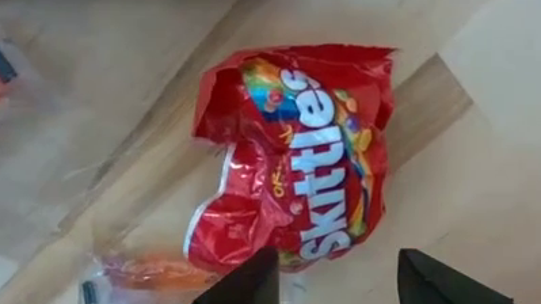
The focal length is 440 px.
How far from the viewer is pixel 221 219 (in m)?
0.118

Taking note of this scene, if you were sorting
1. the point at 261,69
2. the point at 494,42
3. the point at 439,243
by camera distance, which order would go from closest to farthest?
the point at 261,69 → the point at 494,42 → the point at 439,243

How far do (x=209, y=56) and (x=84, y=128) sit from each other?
0.040m

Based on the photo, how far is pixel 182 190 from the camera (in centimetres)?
13.5

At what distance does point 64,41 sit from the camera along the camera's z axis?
0.382ft

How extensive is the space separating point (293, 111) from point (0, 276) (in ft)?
0.356

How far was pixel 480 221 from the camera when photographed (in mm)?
153

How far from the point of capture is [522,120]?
0.139 meters

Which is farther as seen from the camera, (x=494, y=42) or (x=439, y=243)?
(x=439, y=243)

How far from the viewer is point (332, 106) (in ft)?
0.342

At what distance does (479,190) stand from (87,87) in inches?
5.01

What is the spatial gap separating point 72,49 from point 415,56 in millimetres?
93

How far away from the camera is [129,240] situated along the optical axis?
0.140 meters

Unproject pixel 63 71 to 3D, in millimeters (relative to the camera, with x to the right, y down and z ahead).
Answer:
(-53, -20, 119)

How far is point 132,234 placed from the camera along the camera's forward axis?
5.46 inches

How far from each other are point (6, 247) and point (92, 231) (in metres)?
0.026

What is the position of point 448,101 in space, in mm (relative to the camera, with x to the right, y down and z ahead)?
(55, -16, 133)

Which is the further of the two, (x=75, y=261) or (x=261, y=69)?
(x=75, y=261)

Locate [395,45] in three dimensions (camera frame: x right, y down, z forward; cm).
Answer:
(3.6, -3.0, 12.5)

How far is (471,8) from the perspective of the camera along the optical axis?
12.4 cm

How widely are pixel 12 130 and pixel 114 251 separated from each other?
45mm

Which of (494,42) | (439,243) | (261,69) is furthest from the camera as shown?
(439,243)

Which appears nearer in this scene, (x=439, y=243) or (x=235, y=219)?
(x=235, y=219)
